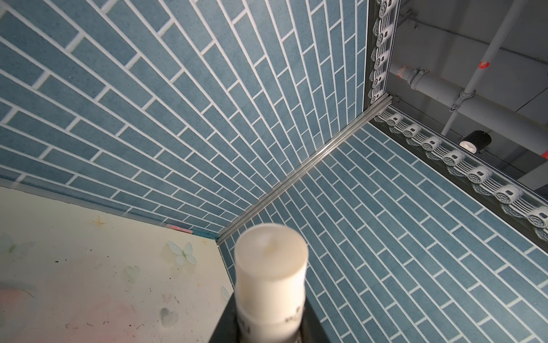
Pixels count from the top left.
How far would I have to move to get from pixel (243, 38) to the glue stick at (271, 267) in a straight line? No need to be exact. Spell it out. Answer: forty-eight centimetres
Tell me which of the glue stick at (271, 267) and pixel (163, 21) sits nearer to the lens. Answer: the glue stick at (271, 267)
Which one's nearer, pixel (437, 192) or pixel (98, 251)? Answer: pixel (98, 251)
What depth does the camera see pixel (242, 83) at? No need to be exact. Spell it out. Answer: forty-seven centimetres
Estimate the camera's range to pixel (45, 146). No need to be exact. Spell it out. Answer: thirty-seven centimetres
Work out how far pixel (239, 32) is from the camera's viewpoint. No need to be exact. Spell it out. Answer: forty centimetres
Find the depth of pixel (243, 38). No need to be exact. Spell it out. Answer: forty-one centimetres
